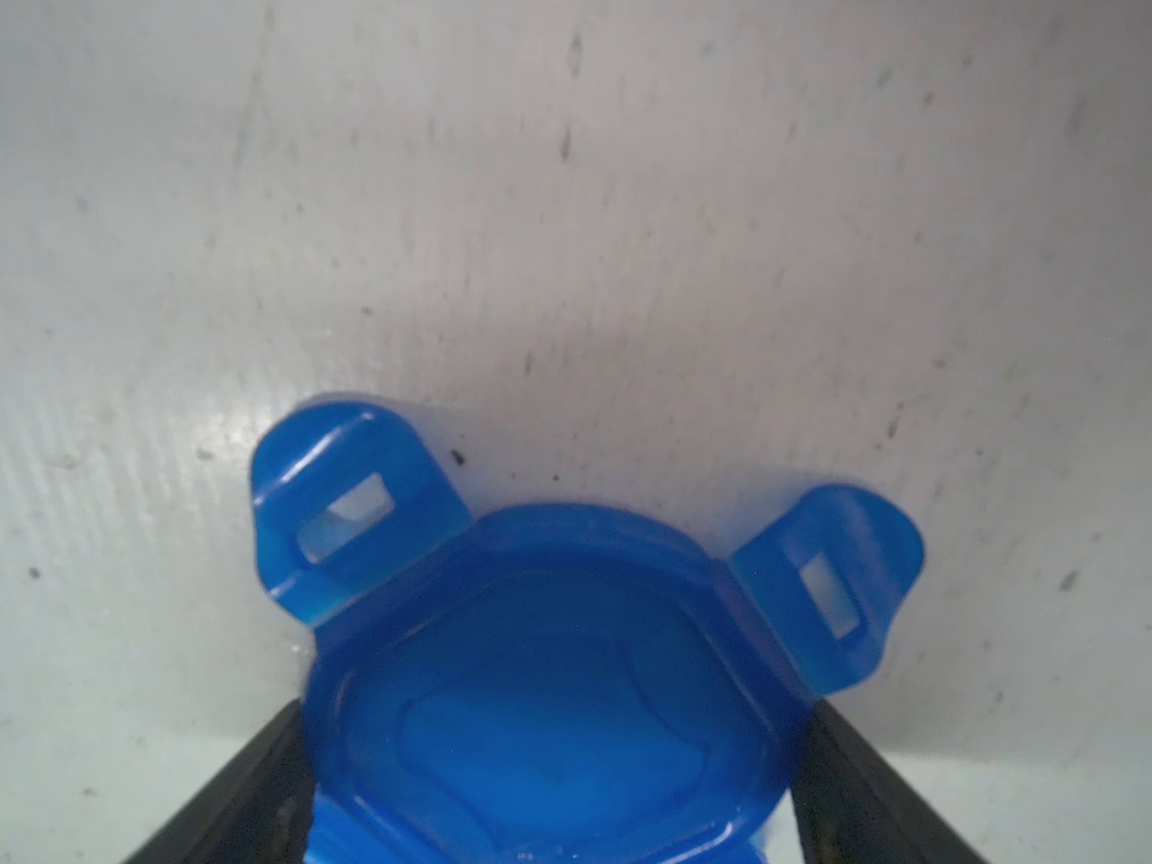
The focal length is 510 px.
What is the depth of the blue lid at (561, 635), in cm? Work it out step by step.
Physical span ≈ 9.0 cm
Opposite edges: (315, 635), (885, 635)
Span in pixels = 885 - 315 = 570 px
Depth = focal length * physical span / span in pixels = 510 * 9.0 / 570 = 8.1 cm
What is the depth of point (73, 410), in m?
0.072
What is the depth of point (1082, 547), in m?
0.079
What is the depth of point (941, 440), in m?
0.073
